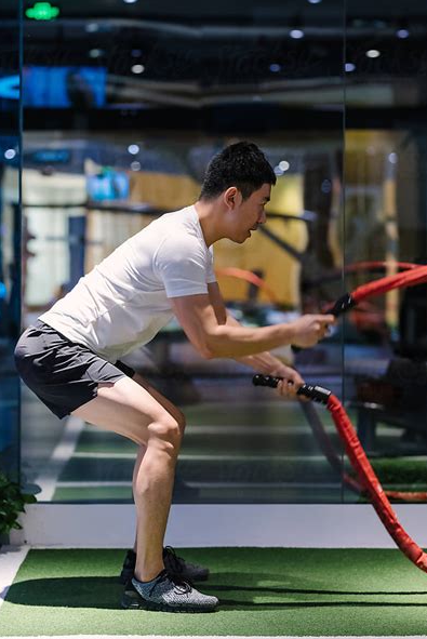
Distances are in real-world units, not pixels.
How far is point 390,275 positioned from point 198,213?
1.84 m

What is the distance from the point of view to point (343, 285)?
5.84 metres

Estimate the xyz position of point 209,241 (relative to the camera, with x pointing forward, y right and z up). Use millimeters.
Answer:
(4230, -15, 268)

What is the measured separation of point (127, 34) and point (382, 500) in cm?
258

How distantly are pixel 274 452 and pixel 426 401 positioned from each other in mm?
761

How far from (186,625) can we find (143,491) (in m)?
0.46

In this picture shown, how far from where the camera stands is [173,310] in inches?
163

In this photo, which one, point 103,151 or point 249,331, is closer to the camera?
point 249,331

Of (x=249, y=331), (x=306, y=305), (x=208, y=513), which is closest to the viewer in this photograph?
(x=249, y=331)

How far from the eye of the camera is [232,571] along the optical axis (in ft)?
15.6

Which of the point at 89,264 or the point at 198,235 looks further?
the point at 89,264

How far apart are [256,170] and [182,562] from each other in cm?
148

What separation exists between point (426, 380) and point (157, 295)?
213 centimetres

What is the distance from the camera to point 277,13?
5.84 m

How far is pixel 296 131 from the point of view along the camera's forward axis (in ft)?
19.8

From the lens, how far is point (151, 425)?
4129mm

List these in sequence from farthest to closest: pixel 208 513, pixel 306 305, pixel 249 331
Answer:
pixel 306 305 > pixel 208 513 > pixel 249 331

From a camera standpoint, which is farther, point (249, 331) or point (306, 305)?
point (306, 305)

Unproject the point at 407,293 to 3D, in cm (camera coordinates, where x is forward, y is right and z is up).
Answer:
(604, 95, 13)

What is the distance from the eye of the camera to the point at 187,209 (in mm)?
4228

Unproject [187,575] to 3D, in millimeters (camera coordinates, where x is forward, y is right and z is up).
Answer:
(4547, -95, -942)

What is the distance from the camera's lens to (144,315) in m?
4.22

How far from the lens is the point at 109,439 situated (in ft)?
19.1
